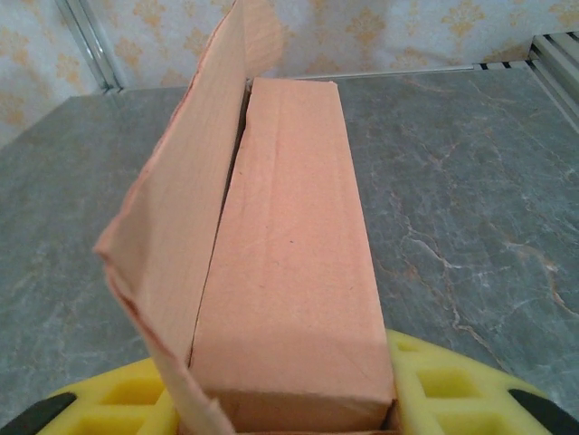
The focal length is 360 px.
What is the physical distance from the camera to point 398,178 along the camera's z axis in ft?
1.08

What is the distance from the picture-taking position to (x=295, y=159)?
11.3 cm

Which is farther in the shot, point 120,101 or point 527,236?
point 120,101

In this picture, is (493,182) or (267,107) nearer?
(267,107)

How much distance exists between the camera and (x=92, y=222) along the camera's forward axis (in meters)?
0.35

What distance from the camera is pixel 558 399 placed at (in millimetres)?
183

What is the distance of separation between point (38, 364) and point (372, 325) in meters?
0.26

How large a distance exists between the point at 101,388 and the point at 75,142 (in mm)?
500

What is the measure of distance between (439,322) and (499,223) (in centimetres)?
10.6

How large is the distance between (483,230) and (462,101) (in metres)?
0.22

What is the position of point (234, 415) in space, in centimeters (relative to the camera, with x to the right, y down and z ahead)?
(-0.9, 3.6, 6.5)

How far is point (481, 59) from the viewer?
55.8cm

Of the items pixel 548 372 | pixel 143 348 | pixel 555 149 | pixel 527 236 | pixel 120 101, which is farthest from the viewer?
pixel 120 101

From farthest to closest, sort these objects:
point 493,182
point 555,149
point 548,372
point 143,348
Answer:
point 555,149
point 493,182
point 143,348
point 548,372

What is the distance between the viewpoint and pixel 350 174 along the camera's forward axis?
0.11 m

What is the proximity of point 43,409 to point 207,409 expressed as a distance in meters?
0.03

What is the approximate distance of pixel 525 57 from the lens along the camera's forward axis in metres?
0.55

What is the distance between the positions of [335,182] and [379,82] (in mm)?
436

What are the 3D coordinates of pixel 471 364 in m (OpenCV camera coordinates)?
(0.036, 0.028, 0.068)

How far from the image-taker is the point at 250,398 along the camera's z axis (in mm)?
62

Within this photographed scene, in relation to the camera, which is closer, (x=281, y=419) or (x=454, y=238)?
(x=281, y=419)

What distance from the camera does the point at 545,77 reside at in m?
0.46

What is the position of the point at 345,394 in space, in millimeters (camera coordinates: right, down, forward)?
(10, 30, 61)
